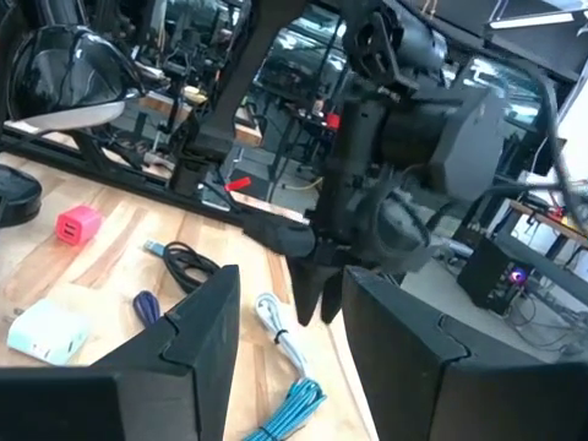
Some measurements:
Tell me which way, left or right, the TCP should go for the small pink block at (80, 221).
left
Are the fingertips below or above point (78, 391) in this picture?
above
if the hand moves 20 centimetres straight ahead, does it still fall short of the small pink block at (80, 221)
yep
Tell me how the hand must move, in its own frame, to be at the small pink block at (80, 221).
left 21.5 centimetres, down 10.6 centimetres, forward 32.2 centimetres
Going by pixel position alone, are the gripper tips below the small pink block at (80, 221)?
yep
